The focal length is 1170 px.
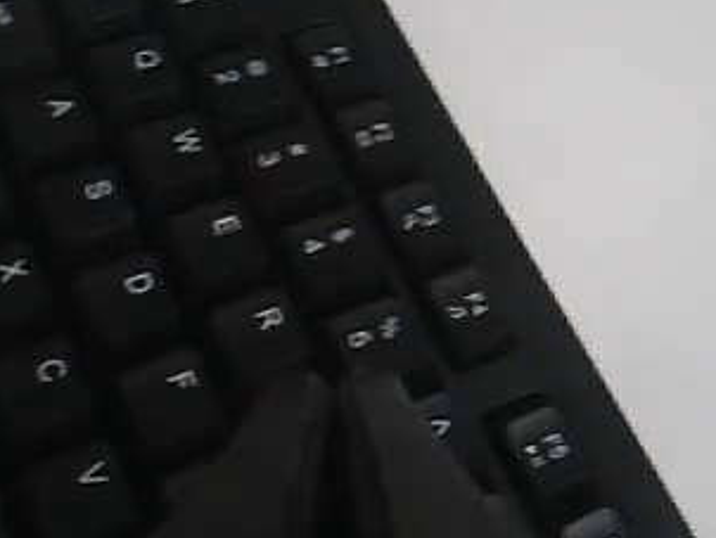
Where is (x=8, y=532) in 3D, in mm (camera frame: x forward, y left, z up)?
(182, 54, -40)

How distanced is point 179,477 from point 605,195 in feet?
0.397

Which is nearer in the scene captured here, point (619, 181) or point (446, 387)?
point (446, 387)

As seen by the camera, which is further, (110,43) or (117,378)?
(110,43)

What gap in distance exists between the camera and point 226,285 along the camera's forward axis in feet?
0.676

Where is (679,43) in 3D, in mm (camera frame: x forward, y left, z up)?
(285, -78, 55)

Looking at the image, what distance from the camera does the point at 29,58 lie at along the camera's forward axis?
0.702 feet

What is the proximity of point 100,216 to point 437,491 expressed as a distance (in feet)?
0.416

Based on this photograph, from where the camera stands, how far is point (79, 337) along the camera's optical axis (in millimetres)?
197

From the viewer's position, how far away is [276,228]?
8.43 inches

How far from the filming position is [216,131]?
21.9cm

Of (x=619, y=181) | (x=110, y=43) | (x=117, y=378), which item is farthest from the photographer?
(x=619, y=181)

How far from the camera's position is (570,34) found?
277mm

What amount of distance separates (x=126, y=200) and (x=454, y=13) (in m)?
0.100

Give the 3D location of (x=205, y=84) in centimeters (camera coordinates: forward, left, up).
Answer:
(22.1, 2.9, 3.5)

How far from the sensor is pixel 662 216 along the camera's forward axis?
0.265 metres

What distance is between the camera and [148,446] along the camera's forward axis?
19.2cm

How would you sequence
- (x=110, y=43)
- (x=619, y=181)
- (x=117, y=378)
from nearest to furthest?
(x=117, y=378), (x=110, y=43), (x=619, y=181)

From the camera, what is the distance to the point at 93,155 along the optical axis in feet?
0.691

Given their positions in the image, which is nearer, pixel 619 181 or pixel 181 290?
pixel 181 290

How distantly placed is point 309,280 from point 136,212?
3.4 centimetres

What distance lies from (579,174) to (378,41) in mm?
58

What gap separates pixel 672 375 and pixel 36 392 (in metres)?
0.132
